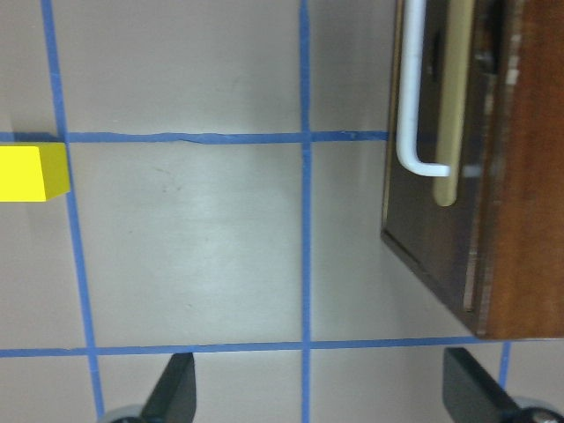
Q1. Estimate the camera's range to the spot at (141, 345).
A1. 45.9 centimetres

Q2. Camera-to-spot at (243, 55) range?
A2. 39.4 centimetres

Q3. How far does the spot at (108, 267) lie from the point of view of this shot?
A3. 43.6 centimetres

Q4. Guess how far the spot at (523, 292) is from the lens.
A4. 23.4 centimetres

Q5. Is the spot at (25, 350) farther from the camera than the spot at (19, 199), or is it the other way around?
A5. the spot at (25, 350)

